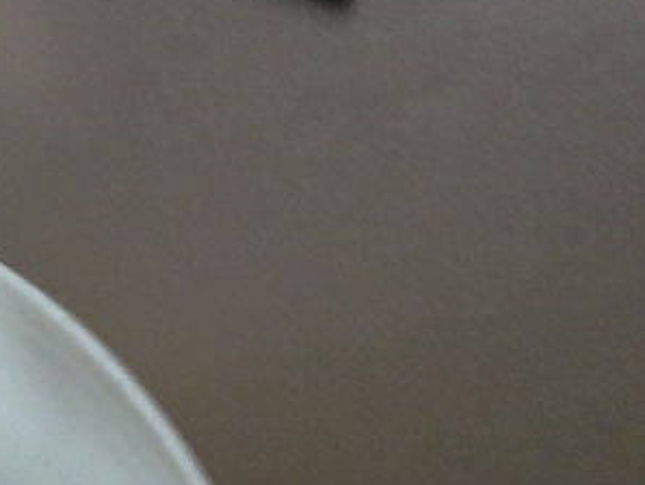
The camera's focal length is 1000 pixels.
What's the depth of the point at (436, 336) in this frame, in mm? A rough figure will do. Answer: approximately 226 millimeters
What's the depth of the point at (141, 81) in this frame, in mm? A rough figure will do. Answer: approximately 246 millimeters
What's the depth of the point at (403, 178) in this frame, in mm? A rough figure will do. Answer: approximately 231 millimeters
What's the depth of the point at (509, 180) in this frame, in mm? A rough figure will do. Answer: approximately 226 millimeters
